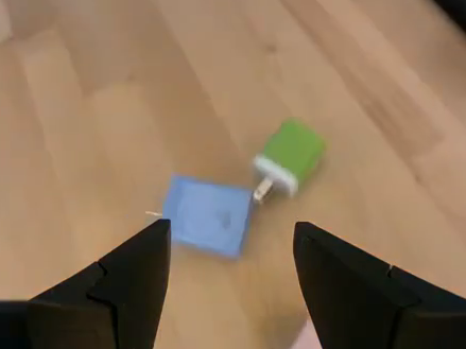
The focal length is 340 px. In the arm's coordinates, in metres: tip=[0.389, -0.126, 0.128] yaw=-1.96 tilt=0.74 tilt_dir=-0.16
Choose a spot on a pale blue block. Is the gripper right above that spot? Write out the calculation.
Pale blue block: pixel (207, 208)
Where the gripper would land: (255, 273)
Offset right in the picture ≈ -0.027 m
Offset up in the picture ≈ 0.040 m
Picture right, in the arm's axes = (cos(yaw), sin(yaw)) = (cos(-1.96), sin(-1.96)) = (-0.379, -0.925)
Picture up, in the arm's axes = (-sin(yaw), cos(yaw)) = (0.925, -0.379)
Move = offset right · picture right + offset up · picture up = -0.027 · (-0.379, -0.925) + 0.040 · (0.925, -0.379) = (0.047, 0.010) m
Goal = tip + move = (0.389, -0.126) + (0.047, 0.010) = (0.436, -0.116) m
Length of the move = √(0.047² + 0.010²) = 0.048 m
Lined up (within 0.02 m)? 0.048 ≥ 0.02, so no
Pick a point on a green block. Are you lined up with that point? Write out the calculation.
Green block: pixel (287, 160)
Where the gripper would land: (255, 273)
Offset right in the picture ≈ 0.026 m
Offset up in the picture ≈ 0.066 m
Picture right, in the arm's axes = (cos(yaw), sin(yaw)) = (cos(-1.96), sin(-1.96)) = (-0.379, -0.925)
Picture up, in the arm's axes = (-sin(yaw), cos(yaw)) = (0.925, -0.379)
Move = offset right · picture right + offset up · picture up = 0.026 · (-0.379, -0.925) + 0.066 · (0.925, -0.379) = (0.051, -0.049) m
Goal = tip + move = (0.389, -0.126) + (0.051, -0.049) = (0.440, -0.175) m
Length of the move = √(0.051² + (-0.049)²) = 0.071 m
Lined up (within 0.02 m)? 0.071 ≥ 0.02, so no
